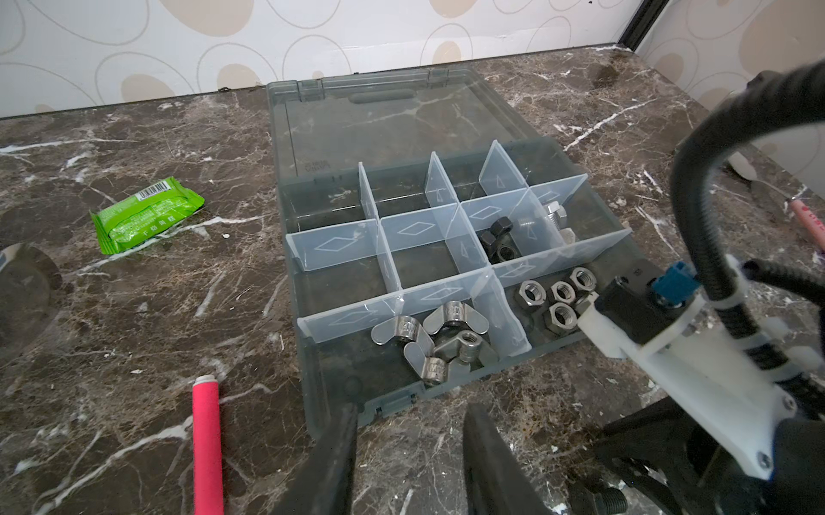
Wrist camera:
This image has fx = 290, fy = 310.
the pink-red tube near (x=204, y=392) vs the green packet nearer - The pink-red tube
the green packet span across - 4.0cm
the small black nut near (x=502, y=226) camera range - 29.2cm
